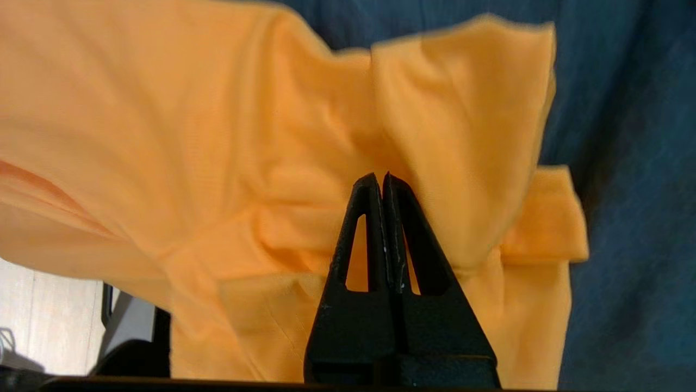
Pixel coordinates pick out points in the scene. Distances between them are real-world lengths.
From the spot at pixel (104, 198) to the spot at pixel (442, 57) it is 15.5 centimeters.
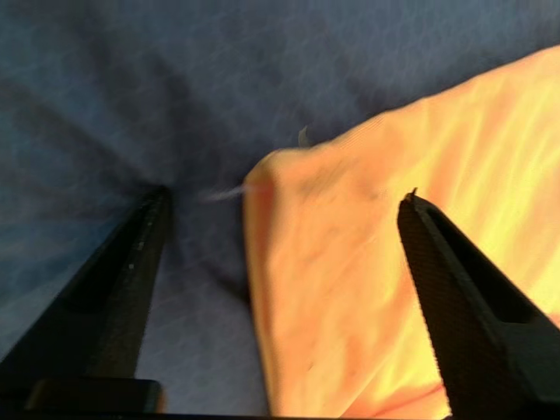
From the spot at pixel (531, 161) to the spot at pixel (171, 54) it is 19.6 centimeters.
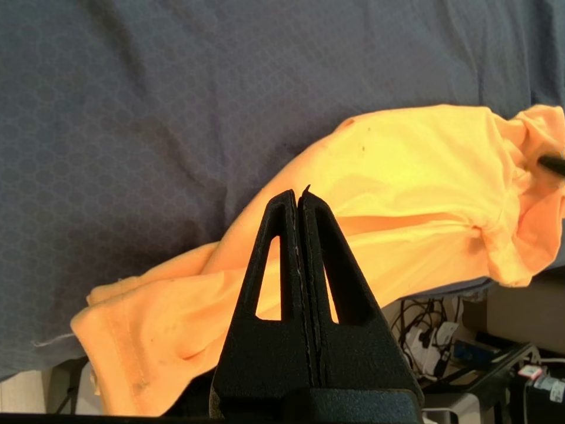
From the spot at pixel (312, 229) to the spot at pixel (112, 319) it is 9.6 centimeters.
